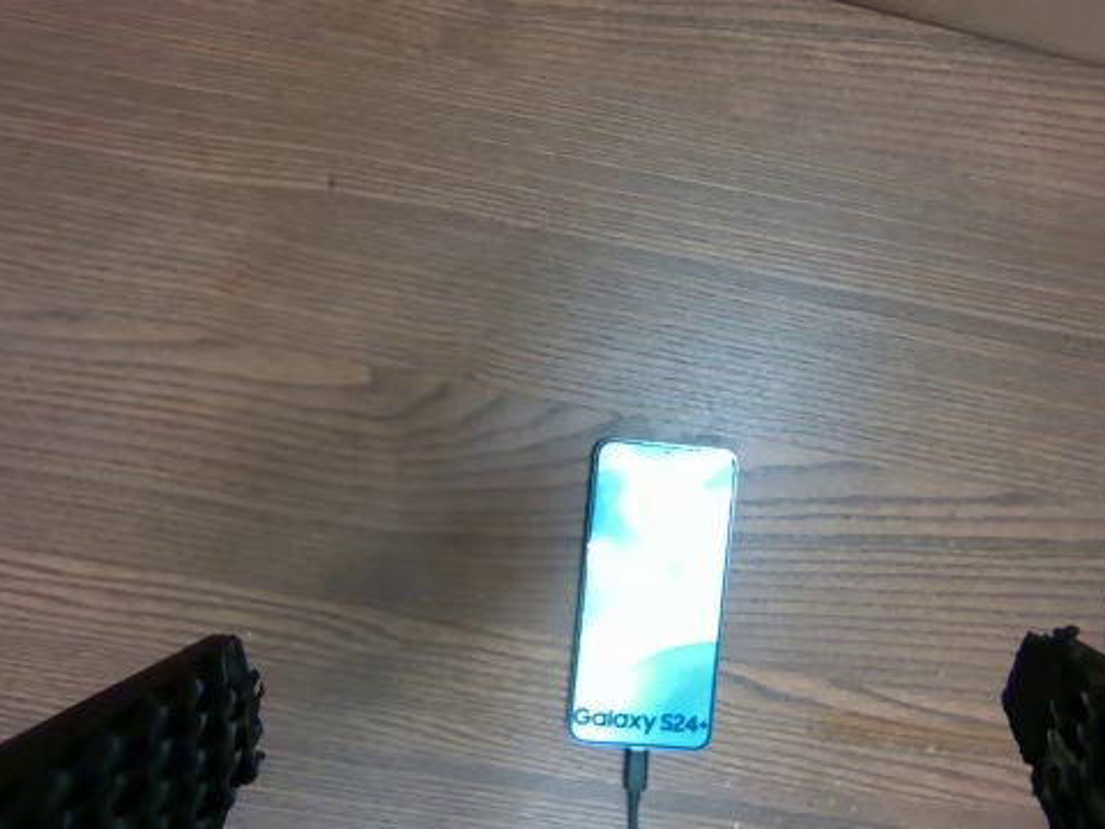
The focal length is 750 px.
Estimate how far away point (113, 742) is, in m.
0.070
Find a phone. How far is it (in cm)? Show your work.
Pixel: (661, 496)
Edges: (637, 748), (667, 445)
Size in pixels = sqrt((667 - 637)^2 + (748 - 445)^2) = 304 px
Physical size ≈ 15.8 cm
Distance = focal length * physical size / size in pixels = 750 * 15.8 / 304 = 39.0 cm
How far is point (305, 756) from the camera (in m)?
0.378
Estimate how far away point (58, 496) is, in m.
0.372
